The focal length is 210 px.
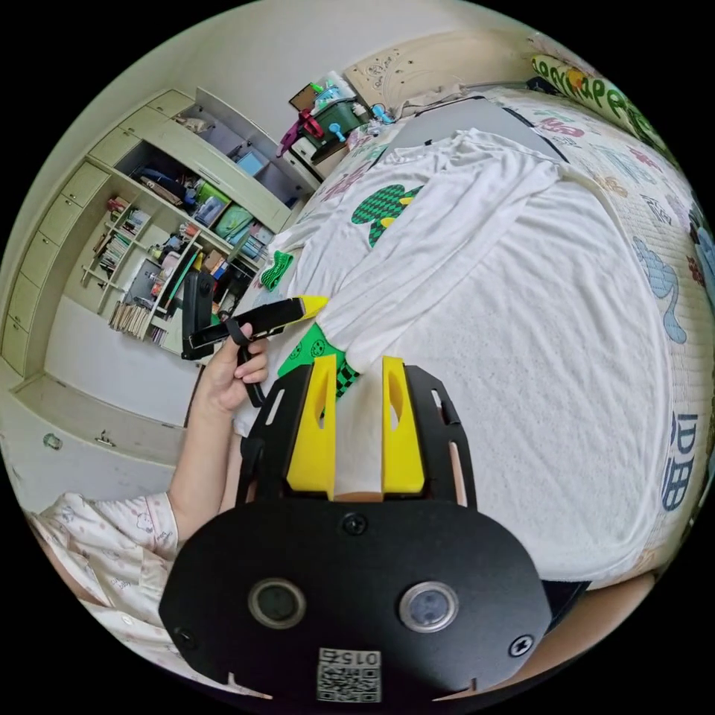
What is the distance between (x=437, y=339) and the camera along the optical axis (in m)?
0.243

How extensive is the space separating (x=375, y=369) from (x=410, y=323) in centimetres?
7.7

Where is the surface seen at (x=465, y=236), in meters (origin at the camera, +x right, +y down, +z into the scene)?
(0.159, -0.186, 0.251)

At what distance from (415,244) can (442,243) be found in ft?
0.133

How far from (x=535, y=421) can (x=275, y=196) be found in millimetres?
4104

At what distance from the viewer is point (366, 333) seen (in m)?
0.270

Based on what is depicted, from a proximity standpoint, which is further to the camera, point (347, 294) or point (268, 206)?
point (268, 206)

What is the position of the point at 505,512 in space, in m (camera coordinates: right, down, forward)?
(0.138, 0.135, 0.137)

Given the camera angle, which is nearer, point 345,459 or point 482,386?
point 482,386

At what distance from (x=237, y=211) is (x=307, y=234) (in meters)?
2.965

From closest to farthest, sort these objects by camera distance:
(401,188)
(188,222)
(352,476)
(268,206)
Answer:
1. (352,476)
2. (401,188)
3. (188,222)
4. (268,206)

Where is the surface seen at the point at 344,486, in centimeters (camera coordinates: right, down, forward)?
(-1.4, 15.5, 24.4)

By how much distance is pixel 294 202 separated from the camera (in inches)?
124.14

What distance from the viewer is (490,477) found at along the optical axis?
15.9 centimetres

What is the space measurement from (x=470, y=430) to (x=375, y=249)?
310mm

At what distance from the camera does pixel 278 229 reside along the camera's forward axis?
2916 millimetres

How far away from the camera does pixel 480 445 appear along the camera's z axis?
176mm

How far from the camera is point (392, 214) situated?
1.283ft

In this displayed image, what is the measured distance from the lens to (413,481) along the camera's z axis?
61mm

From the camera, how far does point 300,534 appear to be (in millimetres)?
43

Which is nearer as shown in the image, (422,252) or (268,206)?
(422,252)

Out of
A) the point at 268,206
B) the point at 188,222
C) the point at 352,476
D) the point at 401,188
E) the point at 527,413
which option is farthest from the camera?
the point at 268,206

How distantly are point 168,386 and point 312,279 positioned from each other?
11.827 ft
